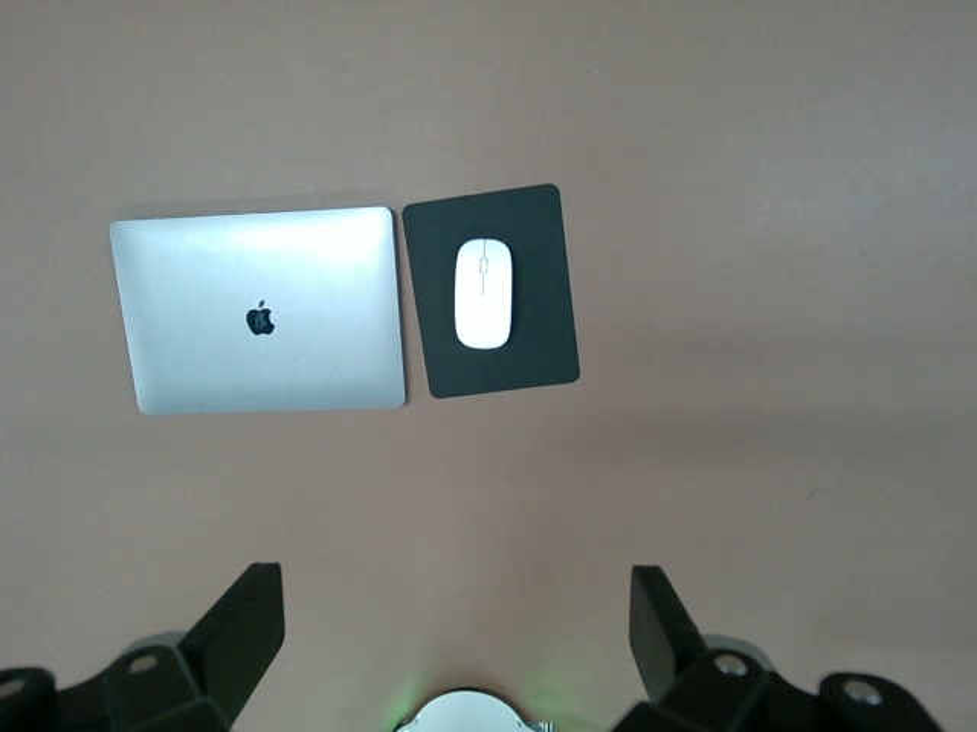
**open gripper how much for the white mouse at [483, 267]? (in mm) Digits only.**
56

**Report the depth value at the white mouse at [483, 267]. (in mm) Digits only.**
605

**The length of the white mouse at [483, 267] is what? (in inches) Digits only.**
4.5

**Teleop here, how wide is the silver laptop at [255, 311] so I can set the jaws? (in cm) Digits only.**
21.0

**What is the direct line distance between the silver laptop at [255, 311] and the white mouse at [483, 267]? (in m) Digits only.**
0.249

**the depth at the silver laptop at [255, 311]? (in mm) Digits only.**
631

